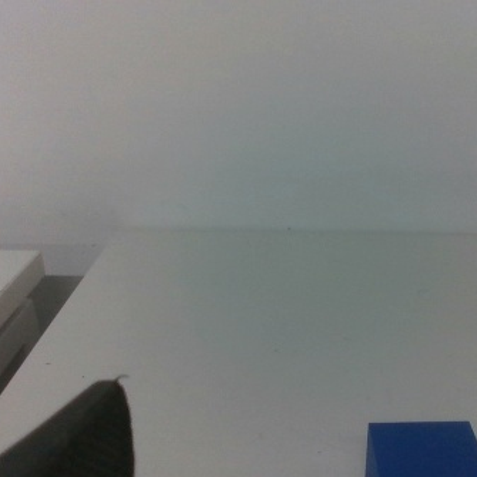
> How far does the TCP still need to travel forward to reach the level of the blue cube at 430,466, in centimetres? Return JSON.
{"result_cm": 13.8}
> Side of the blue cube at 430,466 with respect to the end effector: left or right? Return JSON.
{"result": "right"}
